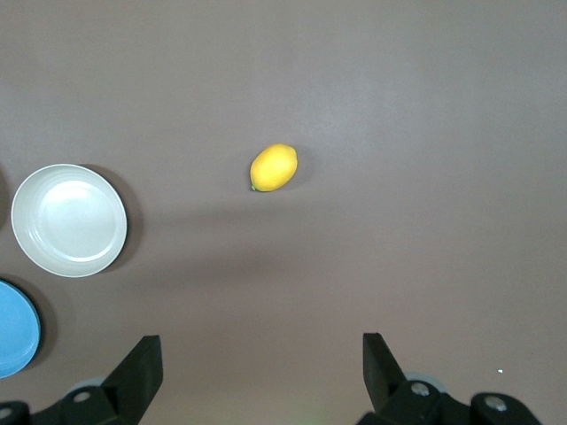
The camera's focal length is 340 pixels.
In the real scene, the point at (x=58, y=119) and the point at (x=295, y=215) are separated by 44.2 centimeters, point to point.
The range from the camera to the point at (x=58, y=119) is 58.6 centimeters.
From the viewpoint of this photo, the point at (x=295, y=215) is 60.7 centimeters away.
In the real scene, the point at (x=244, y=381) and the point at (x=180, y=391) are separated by 12.9 centimeters, point to point.
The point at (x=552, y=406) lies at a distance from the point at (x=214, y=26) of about 93.4 centimeters.
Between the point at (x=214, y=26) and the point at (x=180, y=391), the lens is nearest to the point at (x=214, y=26).
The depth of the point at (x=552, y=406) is 65.8 centimeters.
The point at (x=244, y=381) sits 65.8 centimeters from the camera.
